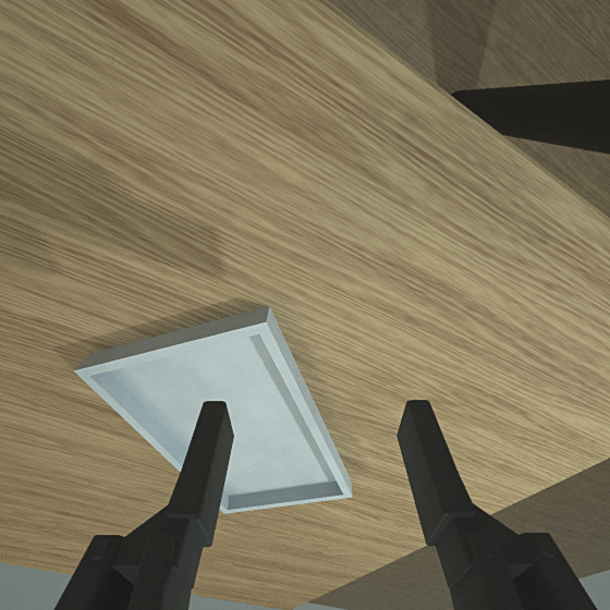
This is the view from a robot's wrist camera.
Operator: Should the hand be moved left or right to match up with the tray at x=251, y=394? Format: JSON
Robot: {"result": "left"}
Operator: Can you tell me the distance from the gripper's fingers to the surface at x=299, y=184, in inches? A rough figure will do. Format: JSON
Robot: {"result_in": 4}
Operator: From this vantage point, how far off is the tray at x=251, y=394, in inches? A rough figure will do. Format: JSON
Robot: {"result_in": 9}
